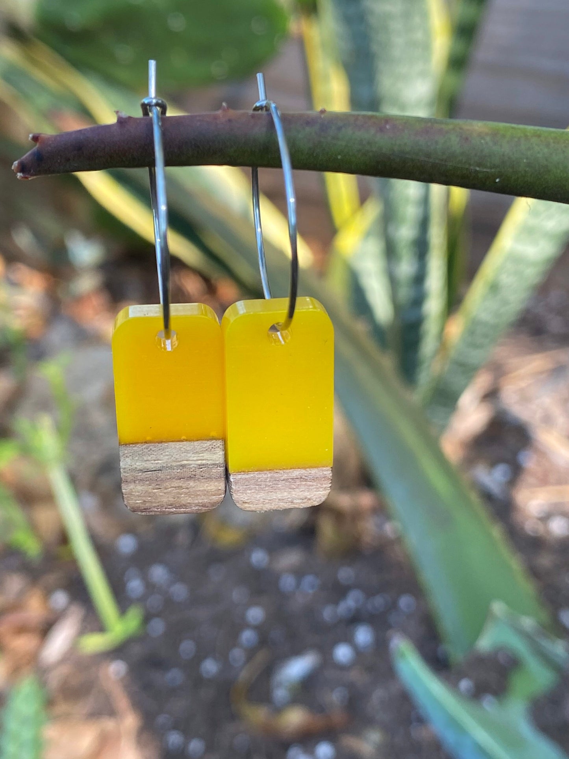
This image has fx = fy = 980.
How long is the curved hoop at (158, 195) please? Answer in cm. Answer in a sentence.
I'd say 2.9 centimeters.
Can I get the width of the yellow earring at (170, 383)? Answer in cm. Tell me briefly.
Something like 1.2 centimeters.
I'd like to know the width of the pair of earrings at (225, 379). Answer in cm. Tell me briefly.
2.5 centimeters wide.
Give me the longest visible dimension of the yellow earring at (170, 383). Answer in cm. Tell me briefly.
About 5.2 centimeters, I think.
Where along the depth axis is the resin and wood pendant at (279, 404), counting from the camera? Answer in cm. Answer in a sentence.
The resin and wood pendant at (279, 404) sits about 11.5 centimeters away.
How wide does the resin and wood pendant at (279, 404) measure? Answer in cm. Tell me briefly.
Looks like 1.2 centimeters.
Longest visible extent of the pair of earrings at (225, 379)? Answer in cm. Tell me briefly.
Roughly 5.2 centimeters.
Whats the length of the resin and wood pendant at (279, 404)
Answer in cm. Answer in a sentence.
It's about 2.4 centimeters long.
